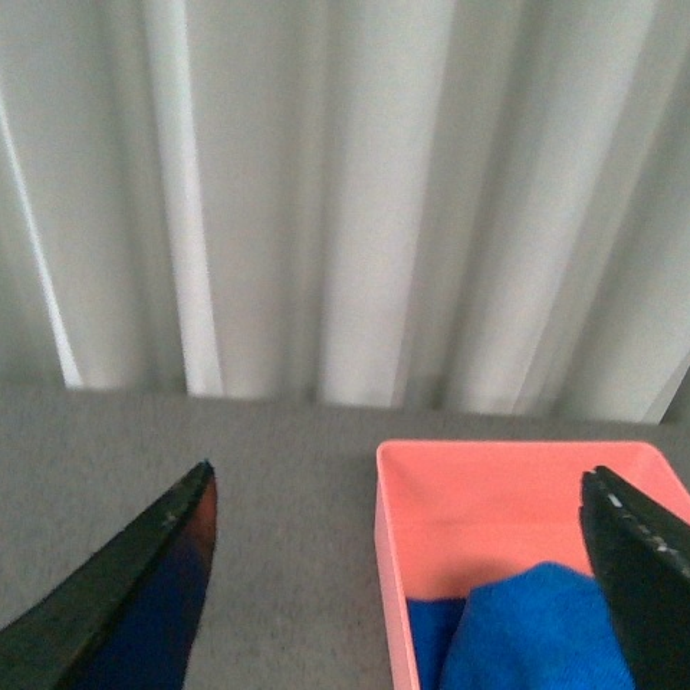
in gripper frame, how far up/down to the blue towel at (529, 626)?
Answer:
down: 27.2 centimeters
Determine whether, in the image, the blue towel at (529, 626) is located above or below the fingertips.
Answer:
below
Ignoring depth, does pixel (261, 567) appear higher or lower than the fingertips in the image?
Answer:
lower
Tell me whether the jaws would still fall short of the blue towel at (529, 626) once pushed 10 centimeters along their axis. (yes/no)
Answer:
yes
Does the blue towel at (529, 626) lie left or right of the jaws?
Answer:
right
